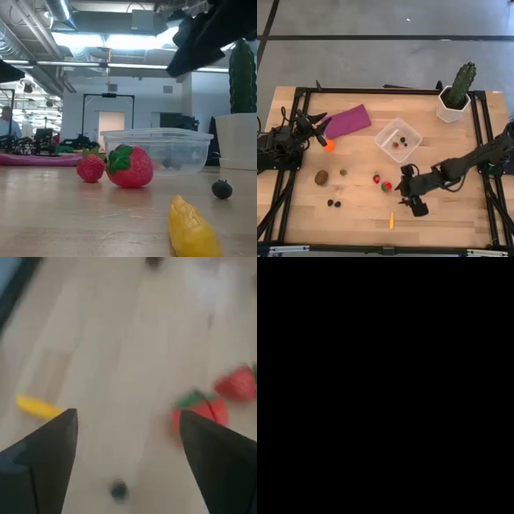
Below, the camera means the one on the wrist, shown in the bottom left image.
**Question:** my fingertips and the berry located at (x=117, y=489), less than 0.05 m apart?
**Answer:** no

